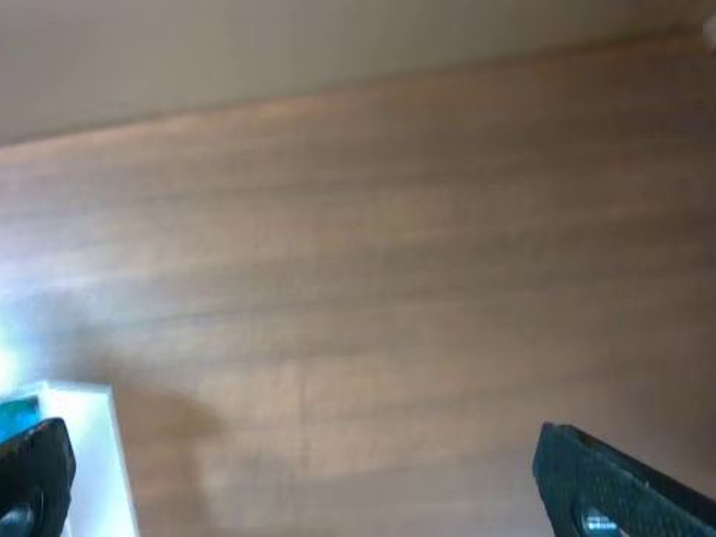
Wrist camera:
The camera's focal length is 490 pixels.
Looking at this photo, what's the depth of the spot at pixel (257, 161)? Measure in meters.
~0.503 m
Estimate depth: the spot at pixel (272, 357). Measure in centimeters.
~44.7 cm
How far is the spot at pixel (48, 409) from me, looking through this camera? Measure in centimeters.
~33.0 cm
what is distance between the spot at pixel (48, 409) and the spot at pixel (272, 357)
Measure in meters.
~0.186 m
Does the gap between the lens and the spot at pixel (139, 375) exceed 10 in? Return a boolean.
true
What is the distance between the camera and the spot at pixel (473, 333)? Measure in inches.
~18.0 in
